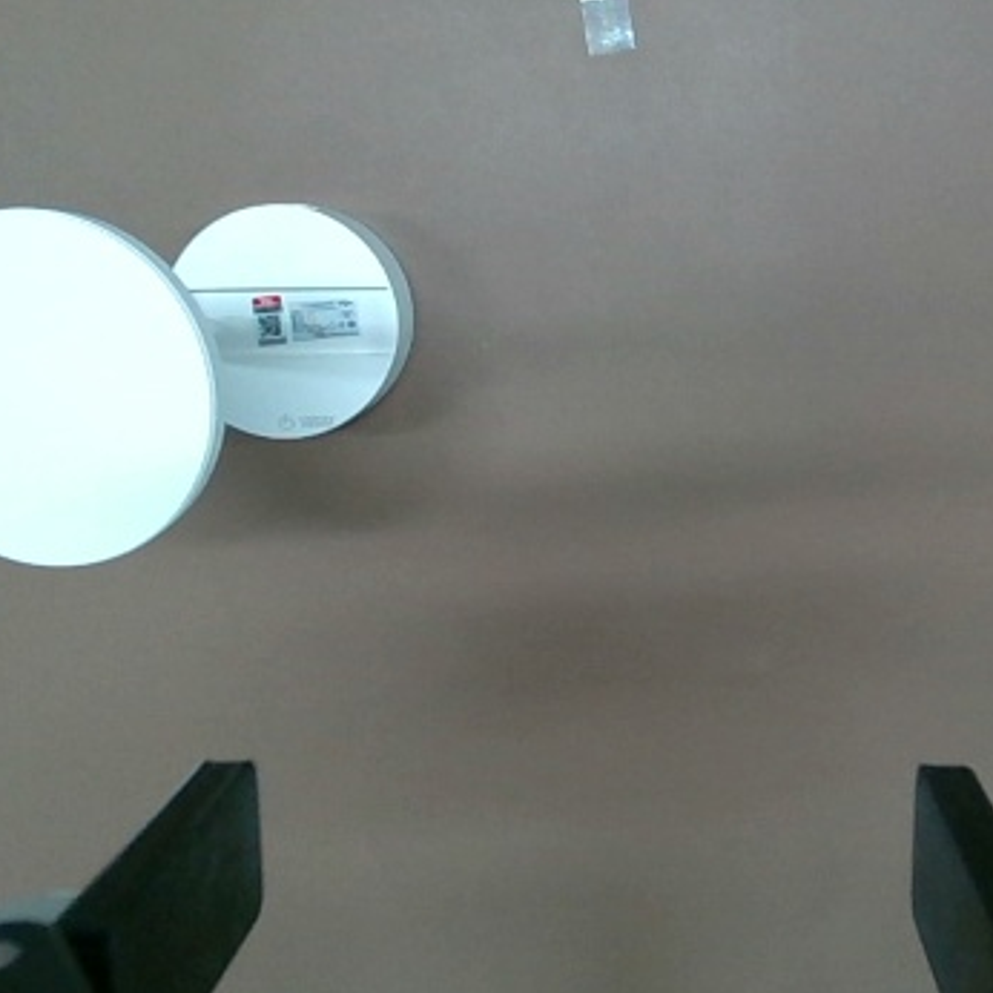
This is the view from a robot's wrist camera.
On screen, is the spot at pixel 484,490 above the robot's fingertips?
Yes.
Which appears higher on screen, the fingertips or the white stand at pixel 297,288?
The white stand at pixel 297,288.
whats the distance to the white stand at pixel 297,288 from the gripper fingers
0.440 metres.
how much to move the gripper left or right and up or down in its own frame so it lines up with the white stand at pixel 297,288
0.172 metres to the left, then 0.069 metres up.
